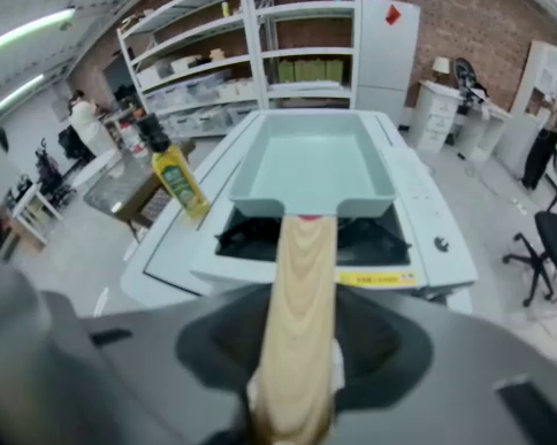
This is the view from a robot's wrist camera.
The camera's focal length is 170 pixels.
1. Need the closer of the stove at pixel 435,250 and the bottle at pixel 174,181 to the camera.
the stove
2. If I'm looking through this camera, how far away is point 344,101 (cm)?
182.8 centimetres
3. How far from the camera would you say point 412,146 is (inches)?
66.0 inches
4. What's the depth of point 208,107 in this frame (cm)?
205.5 centimetres
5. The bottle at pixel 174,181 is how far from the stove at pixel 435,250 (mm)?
391 millimetres
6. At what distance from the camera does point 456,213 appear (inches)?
41.1 inches
